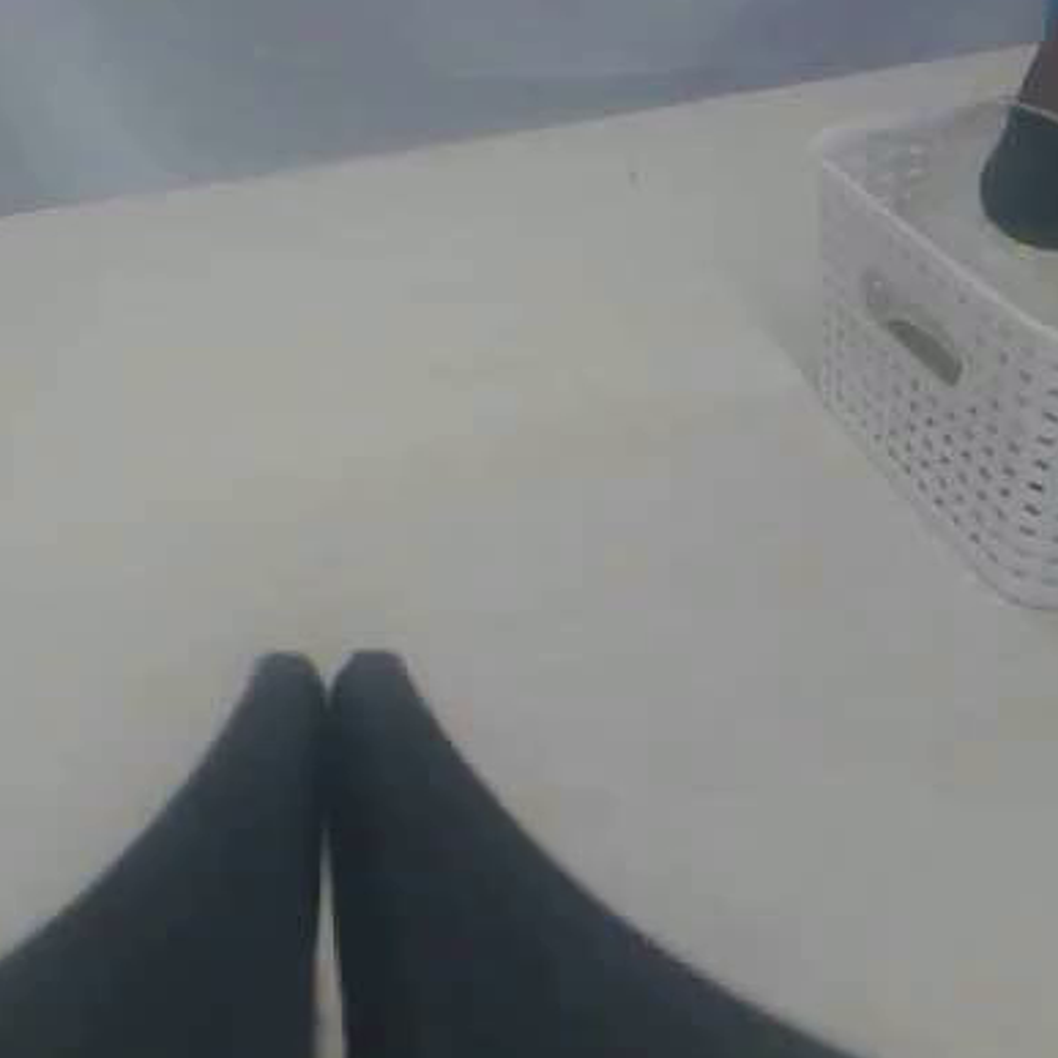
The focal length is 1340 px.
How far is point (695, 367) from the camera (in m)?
0.481
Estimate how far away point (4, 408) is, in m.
0.505
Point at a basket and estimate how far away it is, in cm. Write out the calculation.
Pixel: (1029, 414)
Endpoints: (1012, 102), (1012, 597)
Size in the image = 597 - 102 = 495 px
Real size ≈ 13.9 cm
Distance = focal length × real size / size in the image = 1340 × 13.9 / 495 = 37.6 cm
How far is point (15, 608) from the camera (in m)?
0.411
